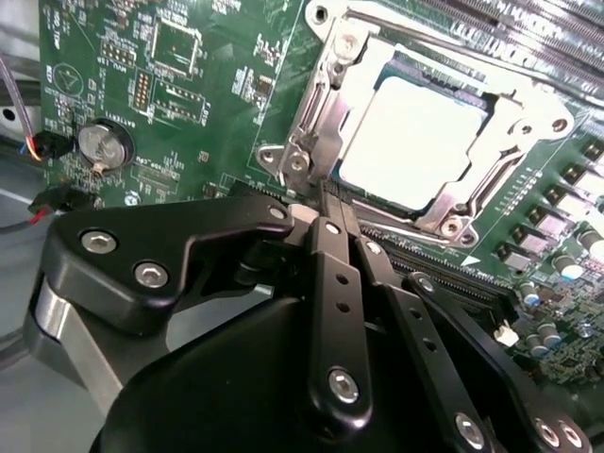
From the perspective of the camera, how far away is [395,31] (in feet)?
0.396

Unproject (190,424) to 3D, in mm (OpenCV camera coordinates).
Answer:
(-16, 29, 54)

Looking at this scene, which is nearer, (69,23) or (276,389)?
(276,389)

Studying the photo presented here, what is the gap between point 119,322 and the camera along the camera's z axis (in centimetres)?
6.8

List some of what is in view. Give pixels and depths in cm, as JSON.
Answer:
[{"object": "green circuit board", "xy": [190, 105], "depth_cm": 14.6}]

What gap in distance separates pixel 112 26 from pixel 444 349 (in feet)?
0.494

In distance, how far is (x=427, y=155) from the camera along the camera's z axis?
0.138 m

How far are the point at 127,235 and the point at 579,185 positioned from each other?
153 millimetres

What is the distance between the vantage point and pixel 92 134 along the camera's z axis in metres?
0.151

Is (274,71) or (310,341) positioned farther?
(274,71)

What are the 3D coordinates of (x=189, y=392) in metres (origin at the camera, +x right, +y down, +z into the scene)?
(-0.018, 0.026, 0.058)

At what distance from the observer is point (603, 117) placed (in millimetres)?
130

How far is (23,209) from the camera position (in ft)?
0.560

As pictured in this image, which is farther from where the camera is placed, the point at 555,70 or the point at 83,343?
the point at 555,70

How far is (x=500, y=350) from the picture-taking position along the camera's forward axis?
0.098m

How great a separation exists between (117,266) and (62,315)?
0.051 feet

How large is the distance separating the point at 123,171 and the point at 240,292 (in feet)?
0.311

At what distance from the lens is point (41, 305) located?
0.073 m
